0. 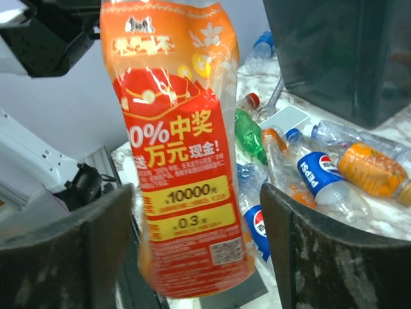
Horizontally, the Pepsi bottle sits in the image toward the right.
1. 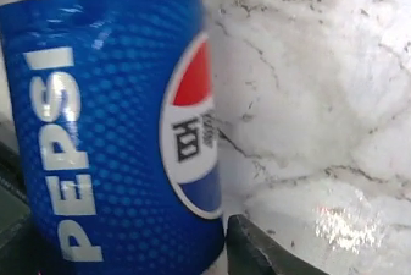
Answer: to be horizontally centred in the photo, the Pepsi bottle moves right.
